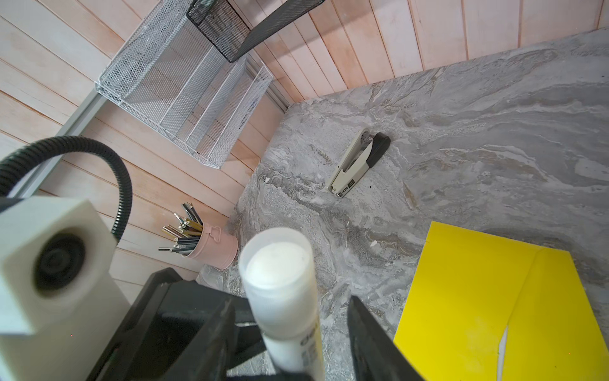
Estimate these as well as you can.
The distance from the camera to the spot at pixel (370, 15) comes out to 44.4 cm.
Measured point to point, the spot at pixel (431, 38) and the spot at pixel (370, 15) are 12.9 cm apart.
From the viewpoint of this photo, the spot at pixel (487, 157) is 30.8 cm away.
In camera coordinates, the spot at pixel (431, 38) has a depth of 42.1 cm.
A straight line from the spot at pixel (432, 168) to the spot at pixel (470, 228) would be 10.5 cm long.
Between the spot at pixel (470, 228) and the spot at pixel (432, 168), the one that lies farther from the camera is the spot at pixel (432, 168).
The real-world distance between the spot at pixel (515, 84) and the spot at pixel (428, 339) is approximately 37.7 cm.
